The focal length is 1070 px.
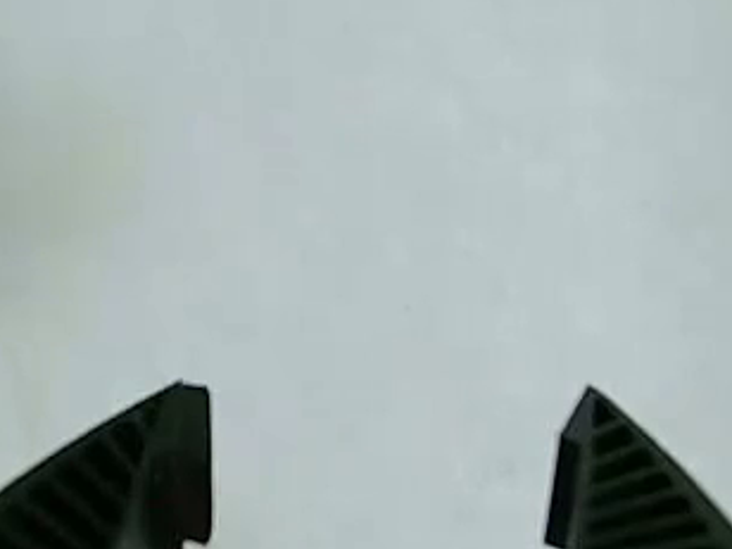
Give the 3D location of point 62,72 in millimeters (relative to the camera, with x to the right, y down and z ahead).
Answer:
(-63, -42, 220)

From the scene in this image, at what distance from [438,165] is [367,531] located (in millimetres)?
80

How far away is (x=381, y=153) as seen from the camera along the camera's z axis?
22.3cm

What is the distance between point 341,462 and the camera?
0.759 ft

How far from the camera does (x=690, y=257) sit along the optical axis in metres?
0.225

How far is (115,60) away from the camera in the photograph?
0.220 meters

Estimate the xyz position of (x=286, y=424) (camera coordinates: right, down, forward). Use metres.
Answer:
(-0.017, 0.032, 0.230)

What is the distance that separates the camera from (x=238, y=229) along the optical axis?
225 millimetres

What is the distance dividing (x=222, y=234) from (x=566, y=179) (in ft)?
0.235

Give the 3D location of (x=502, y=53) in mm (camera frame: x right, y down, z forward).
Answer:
(27, -45, 220)

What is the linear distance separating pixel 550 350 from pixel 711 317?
1.28 inches

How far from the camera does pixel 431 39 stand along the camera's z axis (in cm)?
22.0

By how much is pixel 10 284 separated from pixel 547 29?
12.4 centimetres

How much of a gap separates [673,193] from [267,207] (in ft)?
0.270

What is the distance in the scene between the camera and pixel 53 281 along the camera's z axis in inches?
8.90

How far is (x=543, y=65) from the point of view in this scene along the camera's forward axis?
220 millimetres

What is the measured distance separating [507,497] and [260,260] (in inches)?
2.86

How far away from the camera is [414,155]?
223mm
